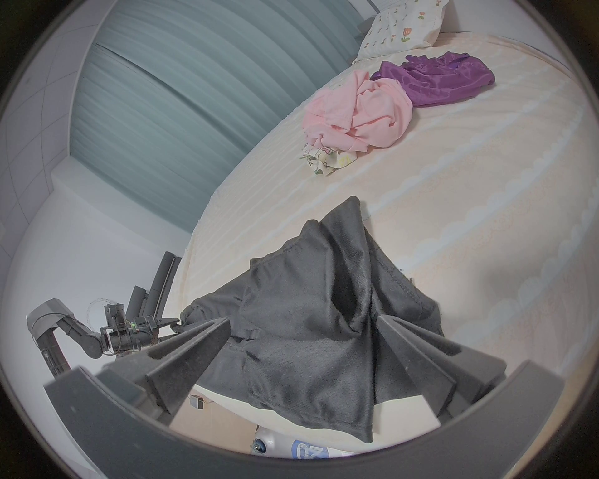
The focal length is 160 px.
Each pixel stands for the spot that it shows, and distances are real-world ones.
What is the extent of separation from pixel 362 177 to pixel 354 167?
0.034 metres

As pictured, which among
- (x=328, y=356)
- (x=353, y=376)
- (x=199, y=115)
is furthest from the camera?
(x=199, y=115)

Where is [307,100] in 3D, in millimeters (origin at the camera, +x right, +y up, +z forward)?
(56, 911, 852)

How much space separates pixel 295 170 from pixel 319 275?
0.962 ft

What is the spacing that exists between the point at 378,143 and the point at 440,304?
0.726 feet

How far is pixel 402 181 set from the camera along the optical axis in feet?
0.546

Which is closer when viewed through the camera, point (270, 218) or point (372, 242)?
point (372, 242)

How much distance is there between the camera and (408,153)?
17.6 cm

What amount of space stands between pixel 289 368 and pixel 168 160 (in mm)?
2163

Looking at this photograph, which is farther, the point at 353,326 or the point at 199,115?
the point at 199,115

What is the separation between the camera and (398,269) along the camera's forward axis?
131 millimetres

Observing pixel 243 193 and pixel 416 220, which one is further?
pixel 243 193

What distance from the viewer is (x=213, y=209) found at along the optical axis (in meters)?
0.961

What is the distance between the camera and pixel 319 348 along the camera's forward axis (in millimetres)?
132

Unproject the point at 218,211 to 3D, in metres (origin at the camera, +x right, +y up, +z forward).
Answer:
(-0.433, 0.151, 0.803)

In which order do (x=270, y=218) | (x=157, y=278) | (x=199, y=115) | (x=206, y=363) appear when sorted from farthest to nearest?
1. (x=157, y=278)
2. (x=199, y=115)
3. (x=270, y=218)
4. (x=206, y=363)

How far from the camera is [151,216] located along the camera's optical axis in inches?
74.03

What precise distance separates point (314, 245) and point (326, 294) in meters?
0.065

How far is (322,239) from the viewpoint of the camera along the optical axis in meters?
0.183

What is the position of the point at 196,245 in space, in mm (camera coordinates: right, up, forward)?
(-600, -32, 844)

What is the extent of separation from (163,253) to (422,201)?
2.764m

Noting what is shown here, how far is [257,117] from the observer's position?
3.986ft

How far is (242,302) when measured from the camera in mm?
231
